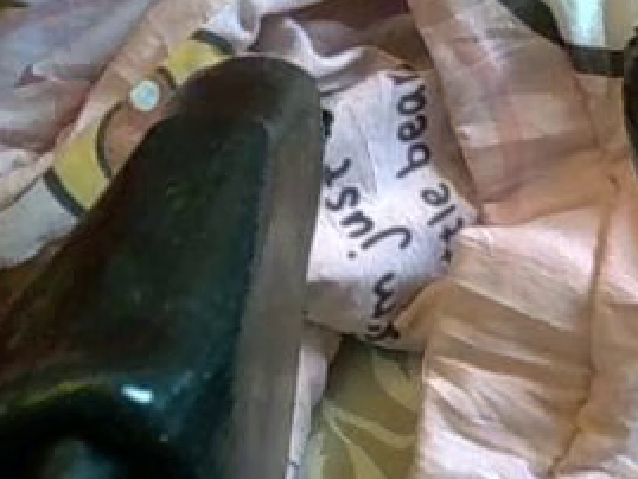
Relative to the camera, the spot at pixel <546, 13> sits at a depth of 13.4in.
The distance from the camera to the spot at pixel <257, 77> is 3.3in.
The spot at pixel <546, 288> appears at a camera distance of 12.5in.
